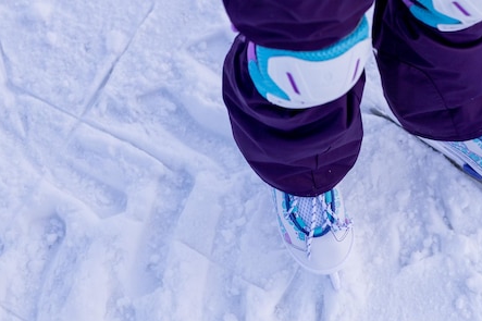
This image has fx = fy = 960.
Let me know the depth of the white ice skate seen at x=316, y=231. The estimated depth of the white ice skate seen at x=316, y=231 from the camera is 111.1 centimetres.
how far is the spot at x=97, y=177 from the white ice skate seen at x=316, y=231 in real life The spot at x=97, y=177 lies at a distance from the white ice skate seen at x=316, y=231 of about 29.9 centimetres.
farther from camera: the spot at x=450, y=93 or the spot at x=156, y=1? Comparing the spot at x=450, y=93 with the spot at x=156, y=1, the object at greater depth is the spot at x=156, y=1.
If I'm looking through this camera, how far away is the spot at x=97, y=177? The depth of the spot at x=97, y=177 is 120.9 centimetres.
